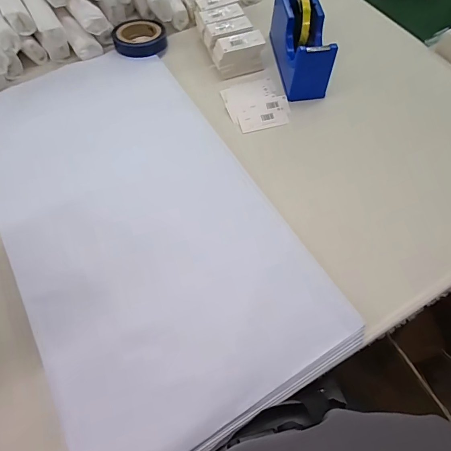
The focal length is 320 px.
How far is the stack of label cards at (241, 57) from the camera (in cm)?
63.1
